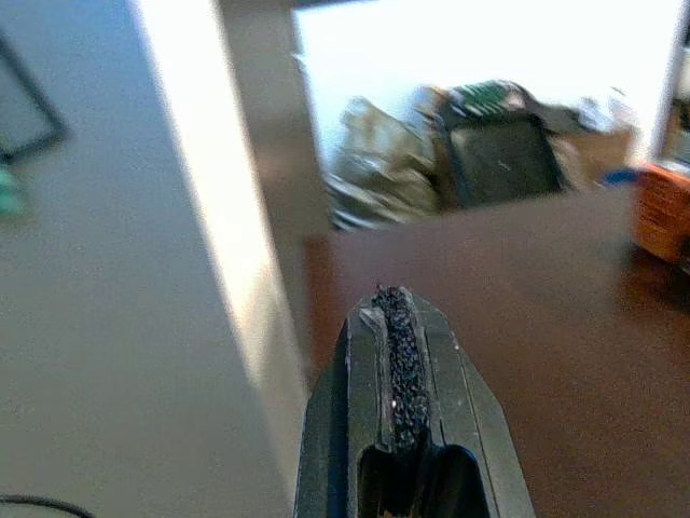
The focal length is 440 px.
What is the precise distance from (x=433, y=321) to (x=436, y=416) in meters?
0.021

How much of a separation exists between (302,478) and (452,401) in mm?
26

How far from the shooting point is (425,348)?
7.9 cm

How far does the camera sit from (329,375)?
74 millimetres

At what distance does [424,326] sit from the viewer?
0.083 m

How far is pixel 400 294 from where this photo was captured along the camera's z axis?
93 millimetres

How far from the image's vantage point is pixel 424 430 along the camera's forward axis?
67mm

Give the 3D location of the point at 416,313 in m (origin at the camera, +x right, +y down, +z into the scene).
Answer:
(0.014, 0.012, 0.086)

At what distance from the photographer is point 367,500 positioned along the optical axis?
6.6 centimetres

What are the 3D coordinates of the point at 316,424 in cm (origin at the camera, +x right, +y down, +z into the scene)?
(-0.4, 2.6, 6.7)

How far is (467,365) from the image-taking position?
0.076 metres

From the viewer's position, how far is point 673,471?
207 mm

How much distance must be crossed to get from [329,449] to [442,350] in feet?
0.087

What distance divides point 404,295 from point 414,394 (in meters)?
0.026

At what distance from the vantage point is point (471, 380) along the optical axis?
0.073 m

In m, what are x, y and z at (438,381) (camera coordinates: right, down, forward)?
(0.015, 0.021, 0.072)

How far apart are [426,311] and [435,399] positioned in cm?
2.2
